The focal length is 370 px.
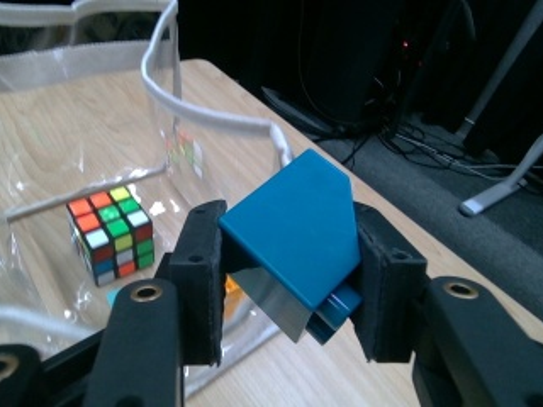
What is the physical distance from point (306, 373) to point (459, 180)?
1.760 metres

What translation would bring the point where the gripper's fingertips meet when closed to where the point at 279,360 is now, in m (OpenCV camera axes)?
(0.004, 0.122, 0.193)

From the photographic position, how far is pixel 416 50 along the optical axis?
5.985 feet

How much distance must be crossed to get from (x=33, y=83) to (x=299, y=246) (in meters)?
0.282

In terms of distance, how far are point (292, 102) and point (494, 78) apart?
1.054 metres

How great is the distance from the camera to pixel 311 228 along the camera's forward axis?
90mm

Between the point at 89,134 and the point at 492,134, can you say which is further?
the point at 492,134

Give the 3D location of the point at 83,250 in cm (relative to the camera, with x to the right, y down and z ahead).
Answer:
(-16.0, 4.0, 30.5)

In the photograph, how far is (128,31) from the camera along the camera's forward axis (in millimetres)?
303

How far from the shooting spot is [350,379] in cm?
30.8

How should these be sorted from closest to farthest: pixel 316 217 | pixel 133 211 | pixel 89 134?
pixel 316 217 < pixel 133 211 < pixel 89 134

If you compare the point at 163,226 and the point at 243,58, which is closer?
the point at 163,226

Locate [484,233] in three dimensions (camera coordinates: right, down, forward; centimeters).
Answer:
(87.0, 12.2, 156.0)

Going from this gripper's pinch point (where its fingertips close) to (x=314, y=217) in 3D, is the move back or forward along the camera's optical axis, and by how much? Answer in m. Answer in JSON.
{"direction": "back", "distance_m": 0.021}

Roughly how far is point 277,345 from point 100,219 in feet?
0.602

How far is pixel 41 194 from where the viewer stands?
15.02 inches

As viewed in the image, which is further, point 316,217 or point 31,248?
point 31,248

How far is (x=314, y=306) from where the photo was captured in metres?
0.079

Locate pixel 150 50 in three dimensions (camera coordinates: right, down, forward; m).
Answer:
(-0.077, -0.098, 0.230)

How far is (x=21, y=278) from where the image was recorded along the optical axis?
307 millimetres

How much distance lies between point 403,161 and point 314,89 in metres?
0.559

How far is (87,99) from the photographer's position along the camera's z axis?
52.9 cm

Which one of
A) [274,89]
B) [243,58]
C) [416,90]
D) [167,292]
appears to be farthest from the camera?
[274,89]

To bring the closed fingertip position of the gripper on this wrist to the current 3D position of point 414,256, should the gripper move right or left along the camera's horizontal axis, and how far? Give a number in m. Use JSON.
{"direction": "right", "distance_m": 0.026}

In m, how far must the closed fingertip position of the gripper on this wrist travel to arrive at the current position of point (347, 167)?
1.649

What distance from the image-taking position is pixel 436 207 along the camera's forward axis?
1.624 m

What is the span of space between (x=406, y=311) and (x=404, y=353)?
0.011 meters
